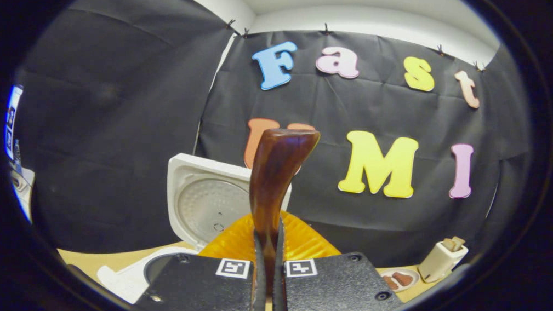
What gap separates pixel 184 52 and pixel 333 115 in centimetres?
85.5

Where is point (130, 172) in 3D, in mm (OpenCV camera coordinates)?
(-700, 113, 627)

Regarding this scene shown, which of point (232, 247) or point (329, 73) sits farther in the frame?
point (329, 73)

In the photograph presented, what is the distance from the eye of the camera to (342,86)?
0.78m

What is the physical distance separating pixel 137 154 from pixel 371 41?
1515 mm

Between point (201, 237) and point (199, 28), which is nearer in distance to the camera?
point (201, 237)

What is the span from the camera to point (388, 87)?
2.365ft

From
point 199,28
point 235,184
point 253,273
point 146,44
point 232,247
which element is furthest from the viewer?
point 199,28

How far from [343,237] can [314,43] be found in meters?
1.20

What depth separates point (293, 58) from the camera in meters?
0.87

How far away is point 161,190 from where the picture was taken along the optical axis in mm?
647

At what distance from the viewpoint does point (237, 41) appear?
939mm

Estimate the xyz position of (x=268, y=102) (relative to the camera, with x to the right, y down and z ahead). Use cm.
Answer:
(-3.7, -30.8, 85.9)

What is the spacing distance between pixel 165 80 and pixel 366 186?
110.6 centimetres

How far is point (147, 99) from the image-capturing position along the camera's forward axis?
0.65 m

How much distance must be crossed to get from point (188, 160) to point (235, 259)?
0.683 ft

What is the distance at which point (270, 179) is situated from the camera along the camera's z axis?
93 millimetres

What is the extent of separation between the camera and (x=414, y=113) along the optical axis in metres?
0.66

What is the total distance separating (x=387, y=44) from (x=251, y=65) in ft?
3.02

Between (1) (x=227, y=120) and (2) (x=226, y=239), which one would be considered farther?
(1) (x=227, y=120)

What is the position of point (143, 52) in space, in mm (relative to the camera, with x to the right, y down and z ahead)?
(-717, -618, 582)

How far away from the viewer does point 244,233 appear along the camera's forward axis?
0.362ft

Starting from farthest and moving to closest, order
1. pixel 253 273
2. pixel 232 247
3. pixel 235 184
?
pixel 235 184, pixel 232 247, pixel 253 273
